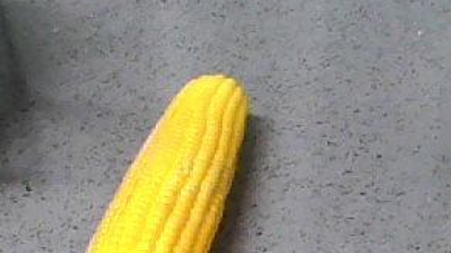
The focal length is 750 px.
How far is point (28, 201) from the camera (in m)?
0.400
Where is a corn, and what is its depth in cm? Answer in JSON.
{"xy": [152, 241], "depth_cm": 31.5}
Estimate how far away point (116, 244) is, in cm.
31.5
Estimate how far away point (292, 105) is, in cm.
44.4
